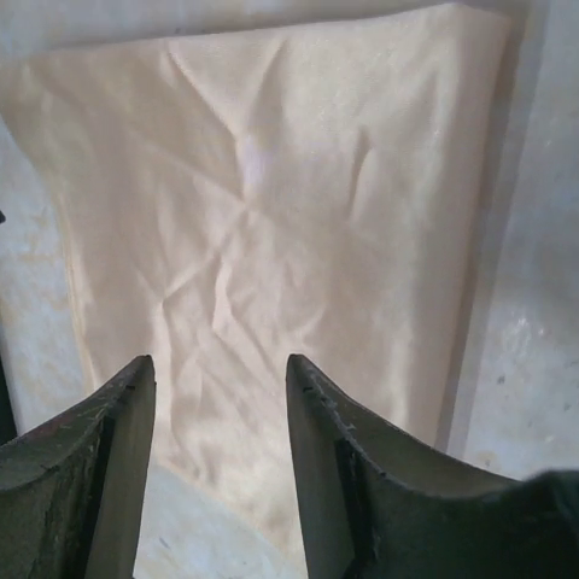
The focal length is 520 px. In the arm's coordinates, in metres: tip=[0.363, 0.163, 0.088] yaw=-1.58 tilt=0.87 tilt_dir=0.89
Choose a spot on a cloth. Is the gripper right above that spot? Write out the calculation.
Cloth: at (257, 159)
Where the gripper would land: (350, 297)
Offset right in the image ≈ -0.044 m
Offset up in the image ≈ 0.048 m
Image right, in the arm's axes = (cos(yaw), sin(yaw)) = (cos(-1.58), sin(-1.58)) = (-0.009, -1.000)
Image up, in the arm's axes = (-sin(yaw), cos(yaw)) = (1.000, -0.009)
Move = offset right × image right + offset up × image up = -0.044 × (-0.009, -1.000) + 0.048 × (1.000, -0.009) = (0.048, 0.044) m
Goal = tip + move = (0.363, 0.163) + (0.048, 0.044) = (0.411, 0.207) m
Length of the move = √(0.048² + 0.044²) = 0.065 m
Lined up (within 0.02 m)? 0.065 ≥ 0.02, so no
